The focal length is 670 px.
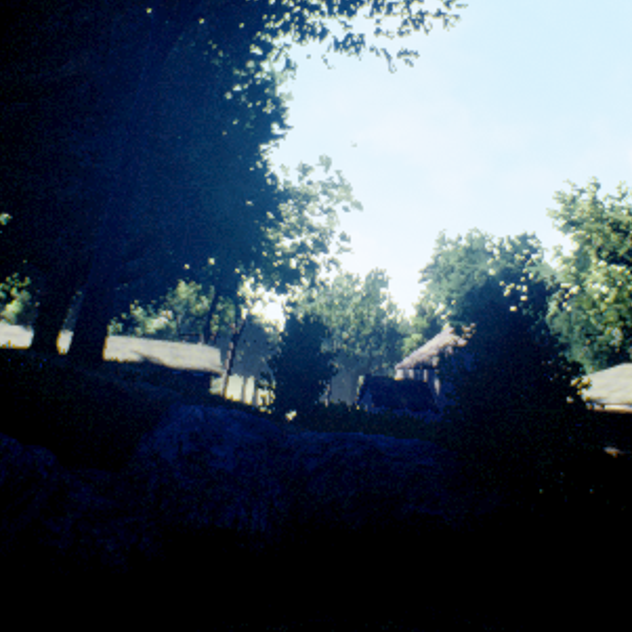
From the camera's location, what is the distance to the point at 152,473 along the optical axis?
1318cm

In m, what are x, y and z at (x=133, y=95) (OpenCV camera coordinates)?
(-9.26, -11.17, 33.07)

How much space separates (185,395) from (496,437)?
6585 mm

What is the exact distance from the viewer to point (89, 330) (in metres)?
15.9

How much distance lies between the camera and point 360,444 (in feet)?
43.6

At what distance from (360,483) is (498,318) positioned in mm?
4090

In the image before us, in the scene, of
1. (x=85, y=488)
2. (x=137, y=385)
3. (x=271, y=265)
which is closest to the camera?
(x=85, y=488)

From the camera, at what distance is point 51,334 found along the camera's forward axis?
42.3 meters

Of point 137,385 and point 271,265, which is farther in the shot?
point 271,265

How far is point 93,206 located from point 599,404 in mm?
27694

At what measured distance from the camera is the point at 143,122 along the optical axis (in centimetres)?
1718

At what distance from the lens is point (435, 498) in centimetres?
1372

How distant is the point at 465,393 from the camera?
13203mm

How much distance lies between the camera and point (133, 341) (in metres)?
53.7

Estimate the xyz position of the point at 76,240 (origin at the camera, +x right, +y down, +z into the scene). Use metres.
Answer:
(-13.37, -4.44, 38.46)

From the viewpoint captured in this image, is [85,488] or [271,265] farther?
[271,265]

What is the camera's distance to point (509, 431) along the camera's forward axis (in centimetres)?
1294

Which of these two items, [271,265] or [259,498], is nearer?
[259,498]

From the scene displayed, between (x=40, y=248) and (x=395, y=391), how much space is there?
30302 mm

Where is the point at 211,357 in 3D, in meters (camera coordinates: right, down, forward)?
(-7.82, 2.77, 52.93)

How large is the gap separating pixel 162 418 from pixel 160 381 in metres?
2.07

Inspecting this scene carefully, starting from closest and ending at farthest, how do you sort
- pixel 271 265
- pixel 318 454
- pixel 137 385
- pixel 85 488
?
pixel 85 488 → pixel 318 454 → pixel 137 385 → pixel 271 265

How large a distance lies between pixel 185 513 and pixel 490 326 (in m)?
6.45
